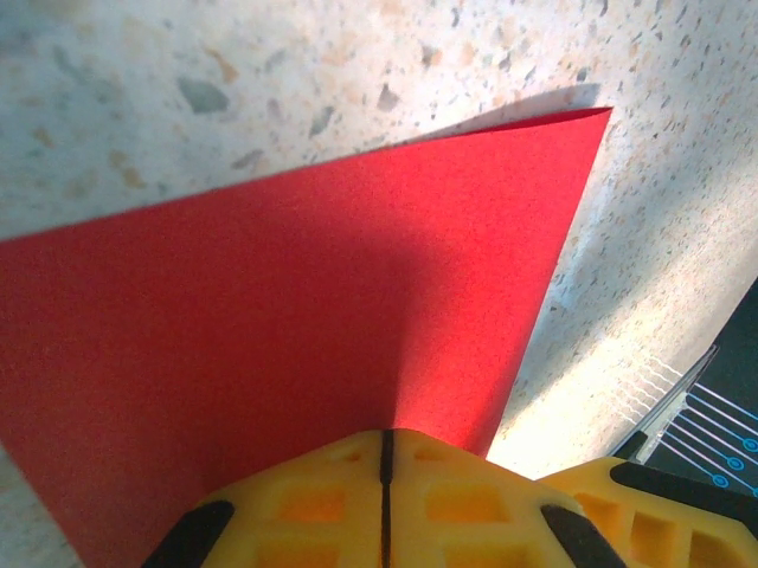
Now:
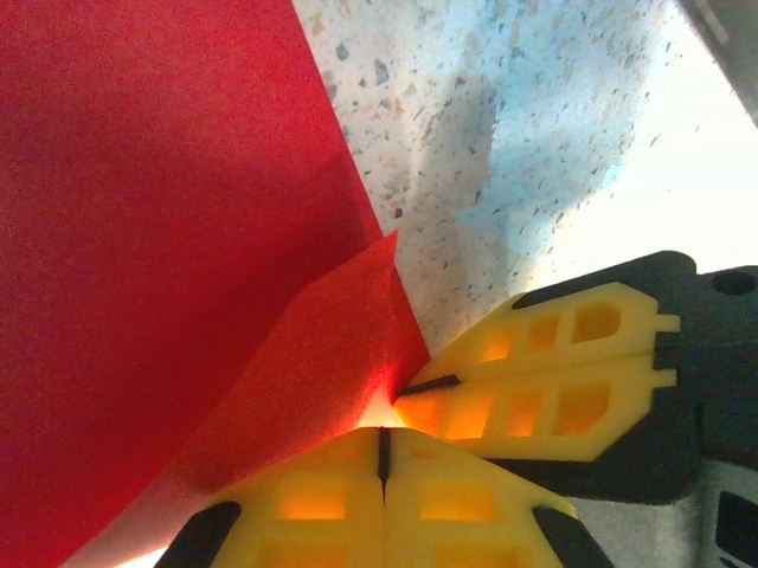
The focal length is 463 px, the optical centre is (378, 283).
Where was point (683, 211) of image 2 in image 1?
[624, 388]
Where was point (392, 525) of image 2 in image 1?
on the gripper
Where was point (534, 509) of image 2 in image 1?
on the gripper
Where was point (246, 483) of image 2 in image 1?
on the gripper
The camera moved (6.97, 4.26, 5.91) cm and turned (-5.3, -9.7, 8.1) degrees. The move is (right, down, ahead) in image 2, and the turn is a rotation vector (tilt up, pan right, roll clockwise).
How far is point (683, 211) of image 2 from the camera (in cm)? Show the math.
In image 1: (624, 388)
Lens distortion: small
With the camera's turn undone = (624, 388) rotated by (5.3, 9.7, -8.1) degrees = (742, 308)
Parallax in y = 308 - 211 = 97 px
Pixels from centre = 308 - 283 = 25 px
Depth = (focal length · move down - pixels from centre · move ahead) / parallax = (463 · 4.26 - 25 · 5.91) / 97 = (1972.38 - 147.75) / 97 = 1824.63 / 97 = 18.8 cm
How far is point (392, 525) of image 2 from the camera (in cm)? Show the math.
In image 1: it moves with the camera, so can't triangulate
Estimated depth ≈ 5.8 cm
